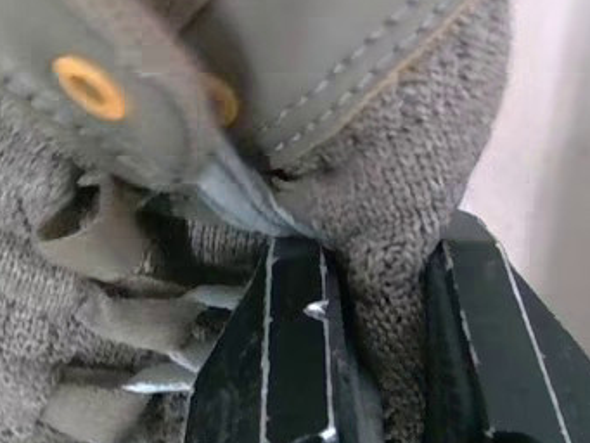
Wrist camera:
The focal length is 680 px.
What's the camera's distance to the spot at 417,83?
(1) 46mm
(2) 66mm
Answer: (2) 66mm
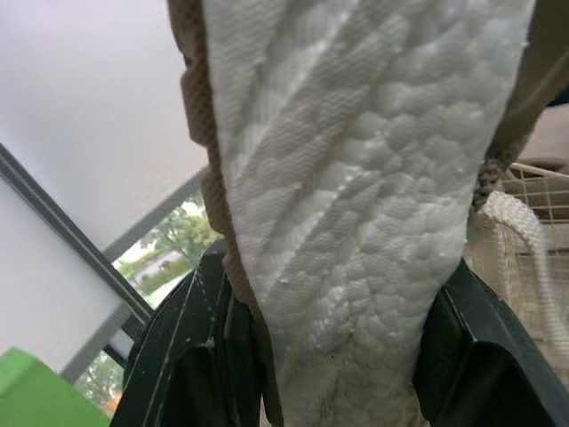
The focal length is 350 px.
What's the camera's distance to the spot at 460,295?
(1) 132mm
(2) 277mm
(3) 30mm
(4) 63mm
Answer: (4) 63mm
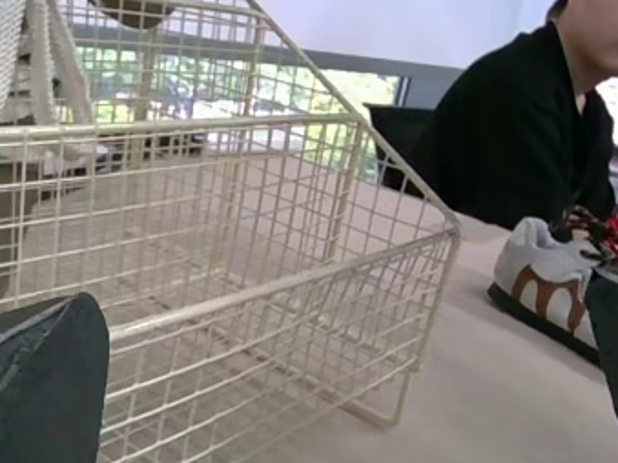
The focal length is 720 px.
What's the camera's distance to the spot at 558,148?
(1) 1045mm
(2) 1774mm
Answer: (1) 1045mm
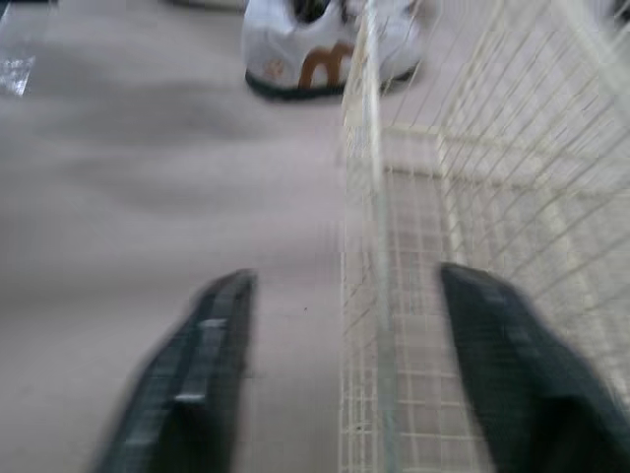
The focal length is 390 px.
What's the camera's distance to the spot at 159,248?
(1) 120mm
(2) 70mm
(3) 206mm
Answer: (3) 206mm
